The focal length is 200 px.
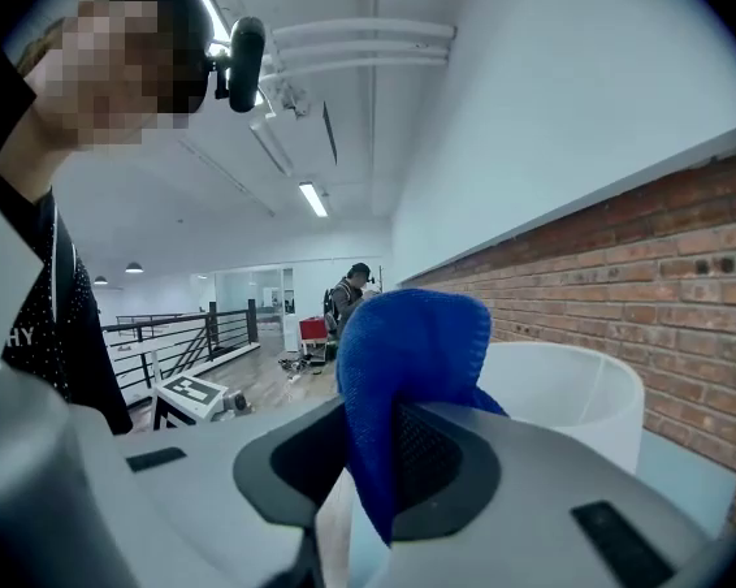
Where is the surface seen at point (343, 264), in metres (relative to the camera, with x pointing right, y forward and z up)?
(-0.577, 4.682, 0.706)

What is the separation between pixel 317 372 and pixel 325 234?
3174 millimetres

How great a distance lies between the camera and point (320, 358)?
11.763 ft

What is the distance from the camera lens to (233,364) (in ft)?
10.627

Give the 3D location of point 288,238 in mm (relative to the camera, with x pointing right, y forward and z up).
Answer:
(-1968, 4587, 1370)

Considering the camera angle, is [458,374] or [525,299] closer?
[458,374]

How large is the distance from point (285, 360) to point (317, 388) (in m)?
1.267

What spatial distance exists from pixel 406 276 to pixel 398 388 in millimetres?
3189

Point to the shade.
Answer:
[567, 380]

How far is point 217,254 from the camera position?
4322 millimetres

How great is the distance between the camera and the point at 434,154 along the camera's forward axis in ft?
4.732

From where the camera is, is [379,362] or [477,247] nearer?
[379,362]

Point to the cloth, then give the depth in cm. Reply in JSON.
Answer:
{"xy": [405, 346], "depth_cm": 9.6}

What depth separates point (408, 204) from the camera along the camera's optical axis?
2.604 meters

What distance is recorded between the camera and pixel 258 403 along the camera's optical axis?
2000mm

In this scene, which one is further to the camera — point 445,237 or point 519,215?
point 445,237

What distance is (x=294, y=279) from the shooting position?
4.694 metres

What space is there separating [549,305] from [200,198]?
17.510 feet

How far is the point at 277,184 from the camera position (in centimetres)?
333.8
